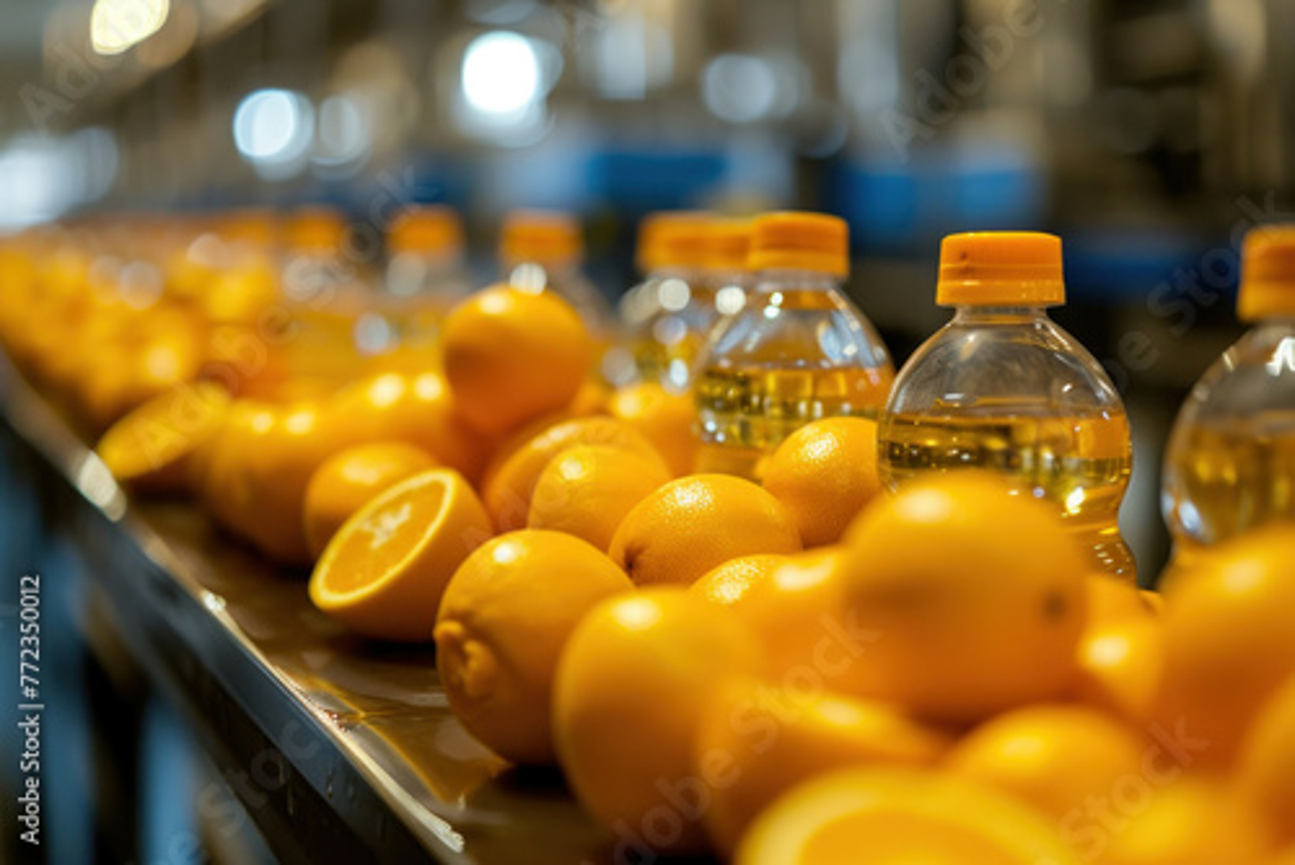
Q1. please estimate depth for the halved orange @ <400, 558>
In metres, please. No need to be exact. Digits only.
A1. 0.83

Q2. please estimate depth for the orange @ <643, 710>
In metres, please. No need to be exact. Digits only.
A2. 0.60

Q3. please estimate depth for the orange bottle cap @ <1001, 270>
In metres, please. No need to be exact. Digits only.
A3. 0.72

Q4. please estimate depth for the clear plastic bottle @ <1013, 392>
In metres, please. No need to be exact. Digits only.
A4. 0.78

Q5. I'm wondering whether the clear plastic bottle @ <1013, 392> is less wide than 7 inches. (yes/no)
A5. yes

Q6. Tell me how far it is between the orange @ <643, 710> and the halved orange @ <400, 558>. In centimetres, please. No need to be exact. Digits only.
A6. 25

